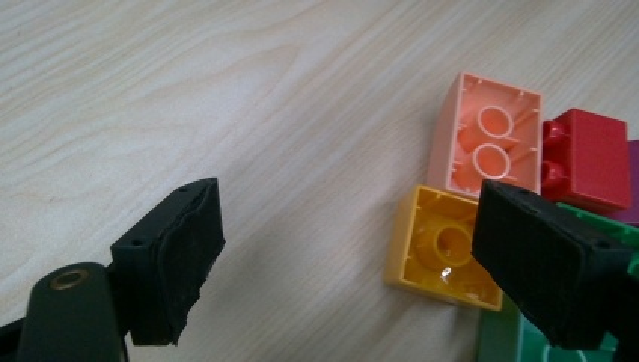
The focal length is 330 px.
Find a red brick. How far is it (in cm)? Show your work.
Location: (591, 159)
Opposite edges: (586, 112), (586, 208)
Span in pixels = 208 - 112 = 96 px
Actual span ≈ 3.3 cm
Distance = focal length · actual span / span in pixels = 330 · 3.3 / 96 = 11.3 cm
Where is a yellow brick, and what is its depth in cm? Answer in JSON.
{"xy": [433, 249], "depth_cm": 10.5}
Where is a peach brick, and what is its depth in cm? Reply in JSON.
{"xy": [489, 136], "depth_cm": 11.5}
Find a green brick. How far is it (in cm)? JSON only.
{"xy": [528, 340], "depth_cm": 9.9}
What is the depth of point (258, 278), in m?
0.12
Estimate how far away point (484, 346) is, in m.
0.11
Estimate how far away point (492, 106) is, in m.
0.12
